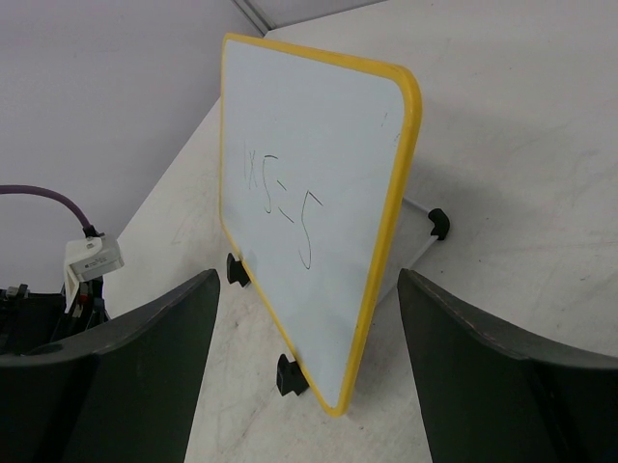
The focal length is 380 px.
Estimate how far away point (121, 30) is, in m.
0.71
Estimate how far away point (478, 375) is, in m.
0.08
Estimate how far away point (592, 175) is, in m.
0.23
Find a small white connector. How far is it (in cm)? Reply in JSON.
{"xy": [92, 258], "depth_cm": 34.9}
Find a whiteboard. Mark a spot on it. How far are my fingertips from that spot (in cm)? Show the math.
Where the fingertips would meet: pixel (306, 281), depth ≈ 14.9 cm
Whiteboard: pixel (309, 174), depth ≈ 23.5 cm
Ahead = object depth − fingertip depth = 23.5 − 14.9 = 8.6 cm
Right of the fingertips ≈ 0.1 cm
Down from the fingertips ≈ -5.6 cm
Total distance = √(ahead² + right² + down²) = √(8.6² + 0.1² + (-5.6)²) = 10.3 cm
